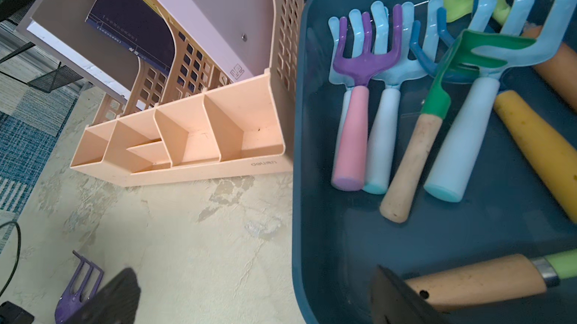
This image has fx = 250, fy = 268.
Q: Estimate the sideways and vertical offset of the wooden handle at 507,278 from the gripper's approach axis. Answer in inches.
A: 6.4 in to the right and 2.2 in down.
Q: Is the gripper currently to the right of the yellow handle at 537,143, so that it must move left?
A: Nope.
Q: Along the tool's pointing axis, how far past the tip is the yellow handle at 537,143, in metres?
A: 0.103 m.
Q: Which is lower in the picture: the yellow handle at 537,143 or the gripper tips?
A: The gripper tips.
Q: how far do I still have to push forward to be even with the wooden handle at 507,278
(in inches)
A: 1.9 in.
